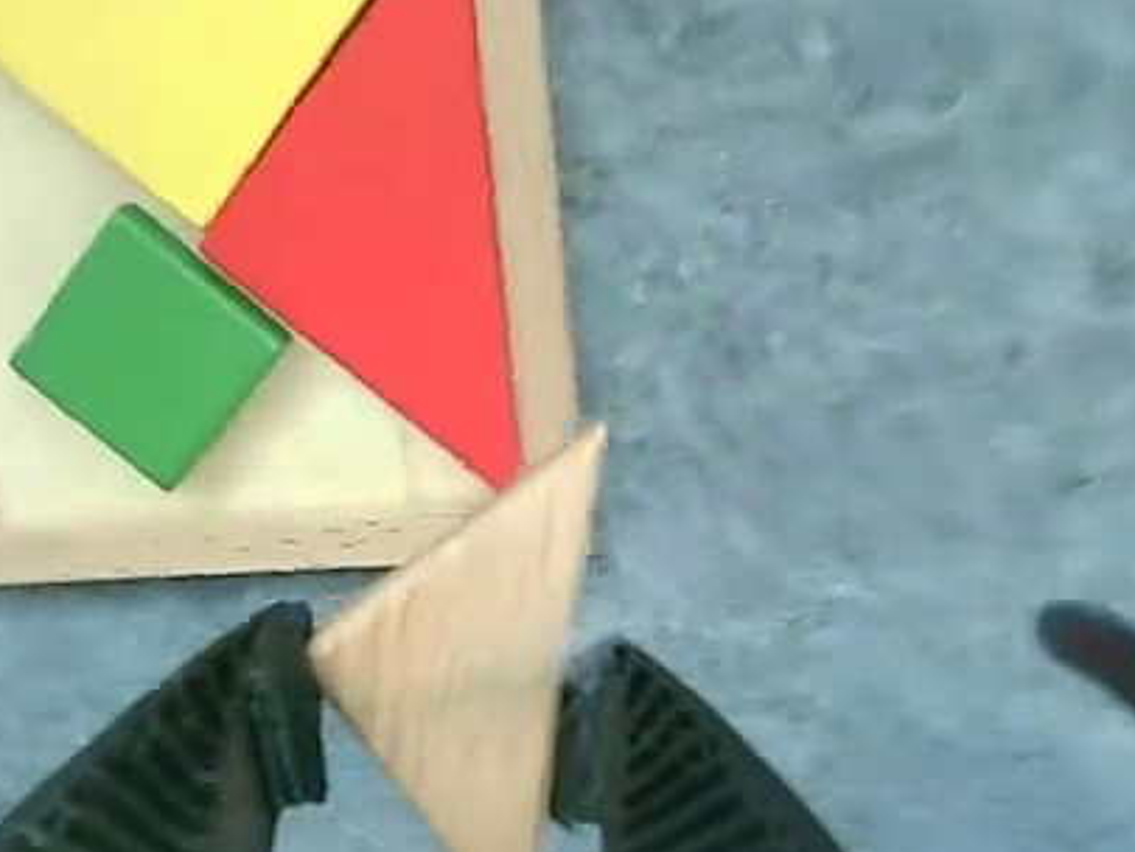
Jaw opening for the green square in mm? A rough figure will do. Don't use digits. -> Thirty-six millimetres.
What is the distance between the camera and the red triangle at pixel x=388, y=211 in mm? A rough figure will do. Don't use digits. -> Two hundred one millimetres.
